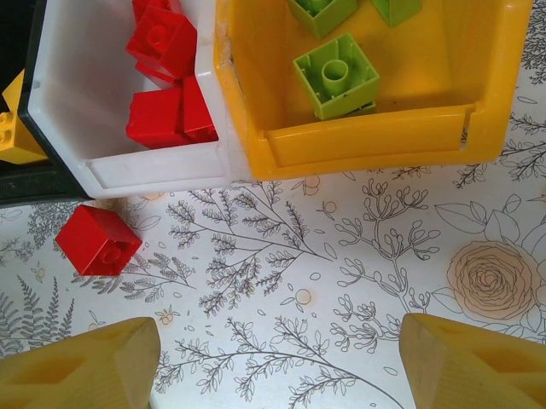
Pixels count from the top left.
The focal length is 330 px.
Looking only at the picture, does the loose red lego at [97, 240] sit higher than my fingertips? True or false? True.
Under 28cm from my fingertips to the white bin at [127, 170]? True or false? True
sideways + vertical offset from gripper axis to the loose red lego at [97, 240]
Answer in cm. Move 11.6cm to the left and 4.0cm down.
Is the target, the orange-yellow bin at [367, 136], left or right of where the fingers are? Right, as far as I can tell.
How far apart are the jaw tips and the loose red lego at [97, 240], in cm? Approximately 16.8cm.
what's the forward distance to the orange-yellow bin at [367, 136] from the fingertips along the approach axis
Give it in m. Something like 0.086m.
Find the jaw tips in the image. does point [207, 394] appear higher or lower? In the image, point [207, 394] appears lower than the jaw tips.
